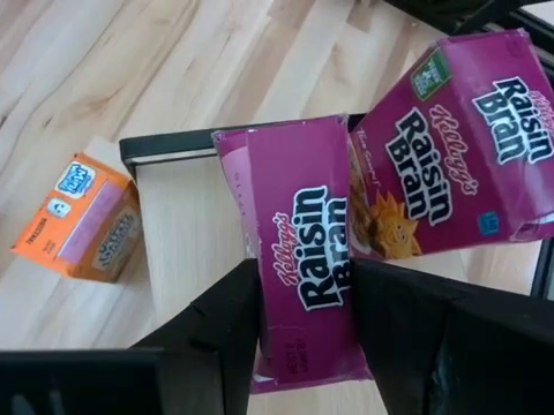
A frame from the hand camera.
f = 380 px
Say how far the surface at (215, 303) is from the surface at (532, 57). (Unit: millimeters) 140
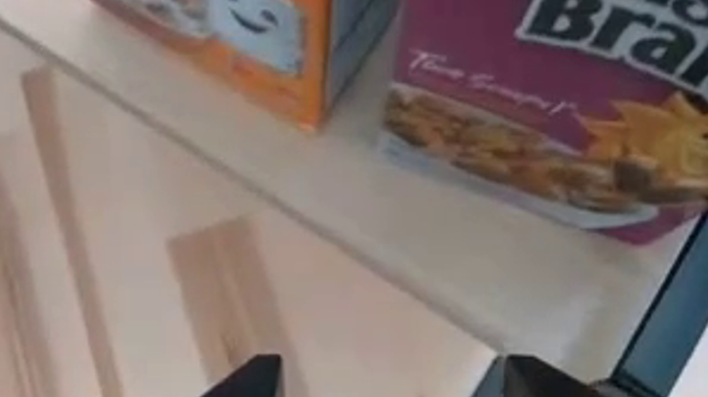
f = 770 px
Say how far the surface at (485, 393) is from the surface at (115, 262). (Unit: millimeters) 167
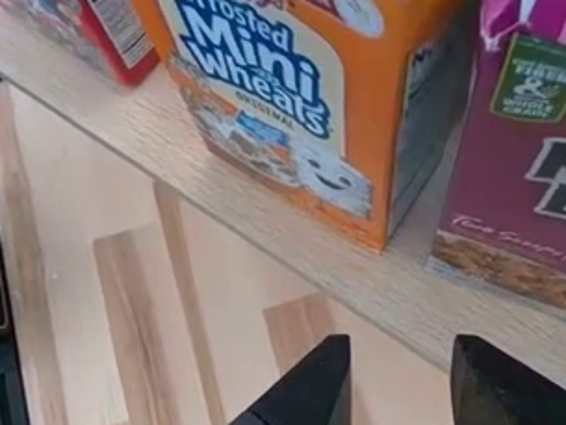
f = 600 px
Say how far the surface at (440, 312) is from the surface at (60, 177). (Unit: millimeters) 280
